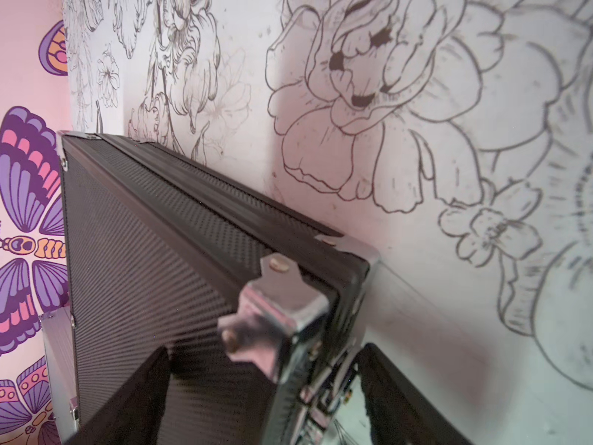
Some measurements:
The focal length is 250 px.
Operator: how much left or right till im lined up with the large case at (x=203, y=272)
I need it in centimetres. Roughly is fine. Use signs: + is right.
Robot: -2
